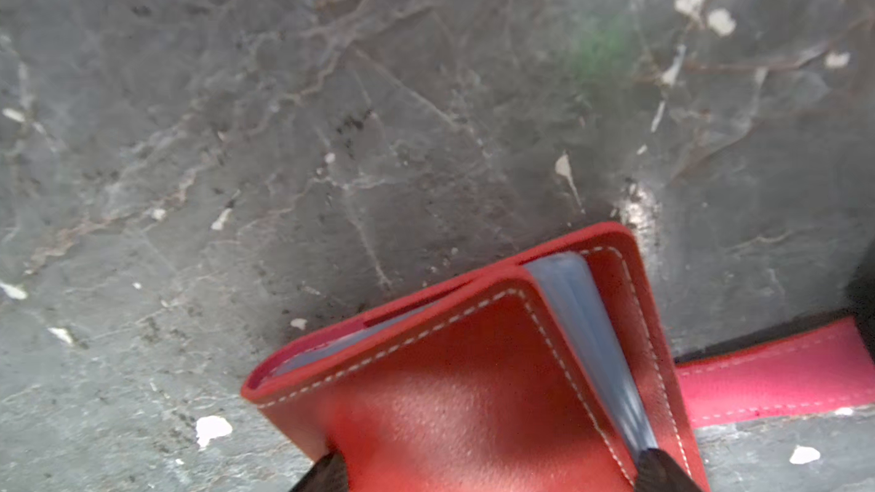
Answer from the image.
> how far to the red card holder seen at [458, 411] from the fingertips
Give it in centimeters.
Approx. 2.3 cm.
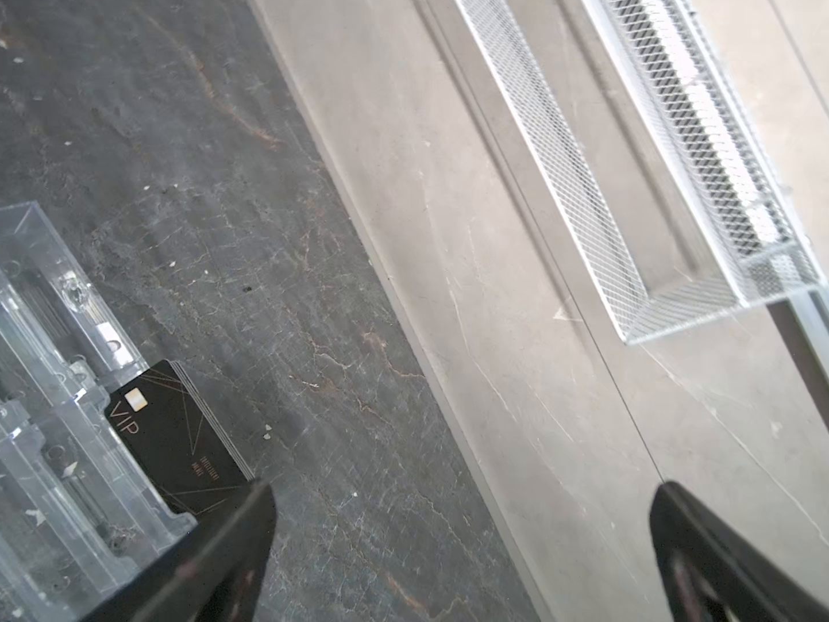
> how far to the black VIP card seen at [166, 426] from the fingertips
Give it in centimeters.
Approx. 22.1 cm.
